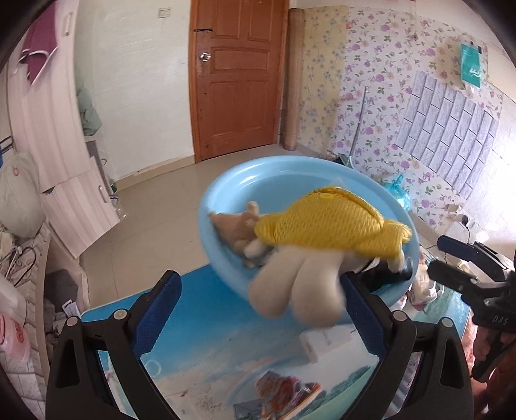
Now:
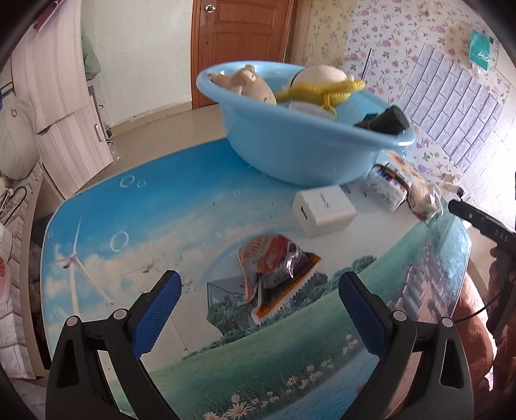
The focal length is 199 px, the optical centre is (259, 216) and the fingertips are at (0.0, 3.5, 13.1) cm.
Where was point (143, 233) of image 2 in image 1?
[173, 364]
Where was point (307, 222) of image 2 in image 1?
[311, 354]
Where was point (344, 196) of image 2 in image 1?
[344, 329]
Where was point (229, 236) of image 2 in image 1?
[246, 368]
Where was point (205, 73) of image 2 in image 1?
[206, 211]
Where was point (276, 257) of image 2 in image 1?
[285, 396]
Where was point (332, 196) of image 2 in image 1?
[333, 332]
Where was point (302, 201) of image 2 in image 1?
[307, 341]
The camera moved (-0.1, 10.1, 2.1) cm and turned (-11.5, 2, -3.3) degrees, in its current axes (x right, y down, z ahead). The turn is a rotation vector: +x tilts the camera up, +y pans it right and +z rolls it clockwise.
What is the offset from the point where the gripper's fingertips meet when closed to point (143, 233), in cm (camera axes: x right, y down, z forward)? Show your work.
In image 1: (173, 364)
Lens distortion: too large to triangulate
Depth ≈ 15.4 cm
Right of the camera ≈ -10.2 cm
Down from the camera ≈ 1.5 cm
Offset = (right, down, depth) - fingertips = (-10.2, 1.5, 15.4) - (0.0, 3.5, 13.1) = (-10.2, -2.0, 2.3) cm
Between the fingers? no
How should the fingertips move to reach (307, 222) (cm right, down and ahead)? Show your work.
In image 1: (311, 354)
Lens distortion: too large to triangulate
Depth ≈ 16.3 cm
Right of the camera ≈ 4.1 cm
Down from the camera ≈ 0.5 cm
Offset = (right, down, depth) - fingertips = (4.1, 0.5, 16.3) - (0.0, 3.5, 13.1) = (4.1, -3.0, 3.2) cm
Between the fingers? no
